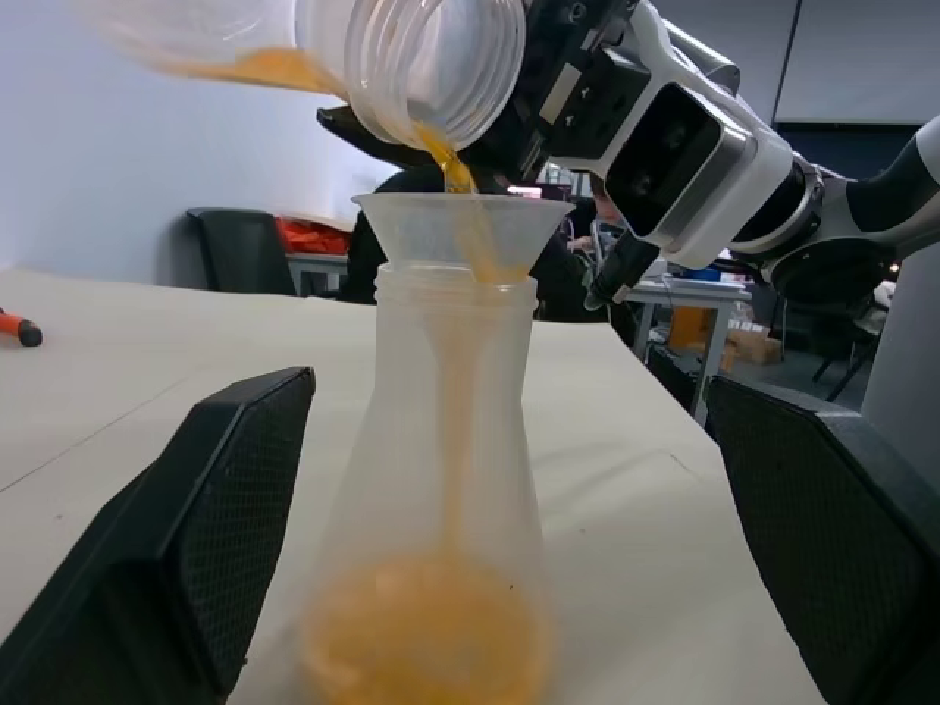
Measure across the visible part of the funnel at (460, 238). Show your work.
Actual size ≈ 1.7 cm
Edge pixels: (459, 268), (463, 195)
Apparent size = sqrt((463 - 459)^2 + (268 - 195)^2) = 73 px
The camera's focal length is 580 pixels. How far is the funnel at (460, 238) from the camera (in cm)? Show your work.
Depth = focal length * actual size / apparent size = 580 * 1.7 / 73 = 13.5 cm
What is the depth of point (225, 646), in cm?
6.6
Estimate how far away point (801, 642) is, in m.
0.07
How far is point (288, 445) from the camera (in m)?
0.09
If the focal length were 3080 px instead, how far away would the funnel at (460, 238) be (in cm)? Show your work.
Depth = focal length * actual size / apparent size = 3080 * 1.7 / 73 = 71.7 cm
